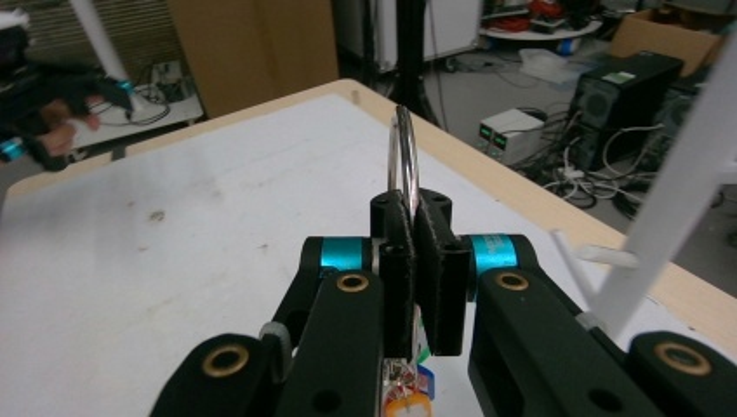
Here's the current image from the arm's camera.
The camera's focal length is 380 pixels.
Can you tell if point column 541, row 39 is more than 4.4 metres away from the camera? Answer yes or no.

No

